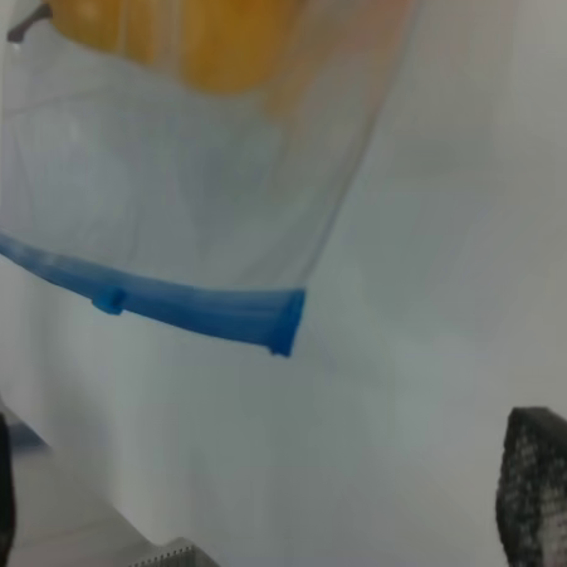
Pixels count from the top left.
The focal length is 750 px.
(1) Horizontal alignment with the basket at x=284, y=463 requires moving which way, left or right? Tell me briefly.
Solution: I can't spot any basket.
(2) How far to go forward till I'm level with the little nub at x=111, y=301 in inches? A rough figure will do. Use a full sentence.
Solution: The remaining forward travel before the fingers are even with the little nub at x=111, y=301 is 3 in.
